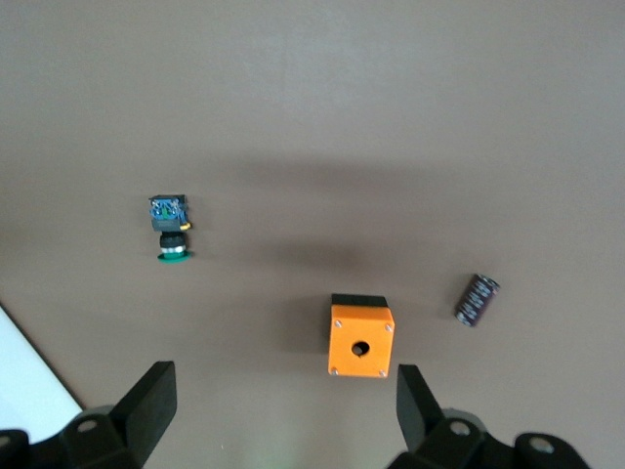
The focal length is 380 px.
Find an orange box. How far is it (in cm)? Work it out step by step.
Position in the image: (363, 324)
Endpoints: (359, 375), (364, 295)
Span in pixels = sqrt((364 - 359)^2 + (375 - 295)^2) = 80 px
Physical span ≈ 9.7 cm
Distance = focal length * physical span / span in pixels = 380 * 9.7 / 80 = 46.1 cm
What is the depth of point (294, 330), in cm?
51.1
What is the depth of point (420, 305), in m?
0.50
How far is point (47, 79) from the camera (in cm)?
41.2
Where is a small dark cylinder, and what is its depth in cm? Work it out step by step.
Position in the image: (482, 288)
Endpoints: (464, 322), (488, 278)
Span in pixels = sqrt((488 - 464)^2 + (322 - 278)^2) = 50 px
Physical span ≈ 6.4 cm
Distance = focal length * physical span / span in pixels = 380 * 6.4 / 50 = 48.6 cm
